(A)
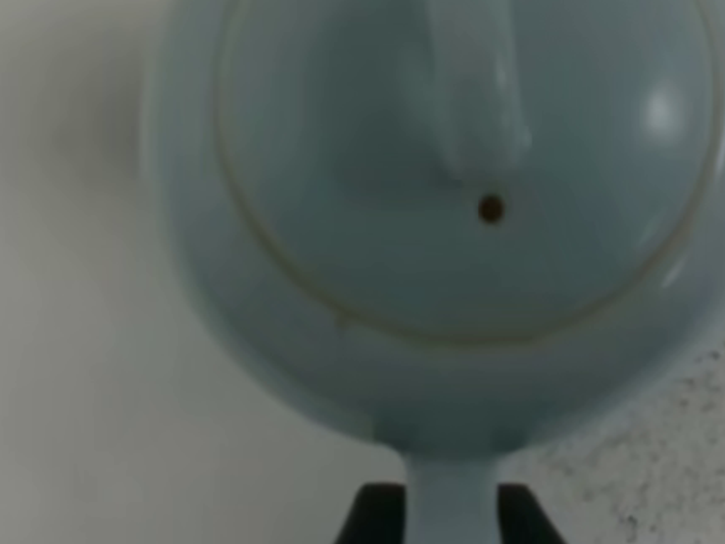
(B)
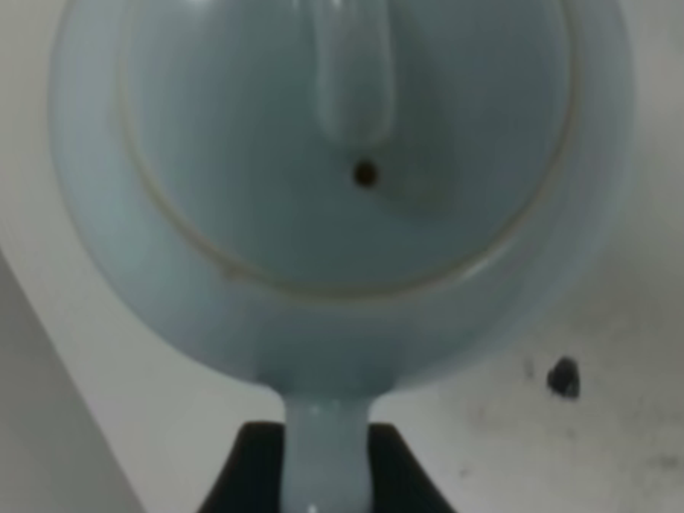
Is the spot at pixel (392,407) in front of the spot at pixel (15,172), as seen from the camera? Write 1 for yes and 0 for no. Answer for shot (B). 1
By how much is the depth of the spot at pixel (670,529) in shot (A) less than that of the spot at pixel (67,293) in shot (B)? 13.5 cm.
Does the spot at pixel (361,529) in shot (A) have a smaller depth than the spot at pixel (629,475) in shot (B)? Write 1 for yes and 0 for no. 1
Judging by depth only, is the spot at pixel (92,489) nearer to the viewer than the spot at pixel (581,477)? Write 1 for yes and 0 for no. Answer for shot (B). 0
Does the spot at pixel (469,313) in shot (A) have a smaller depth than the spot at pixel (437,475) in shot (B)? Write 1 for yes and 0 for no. 1
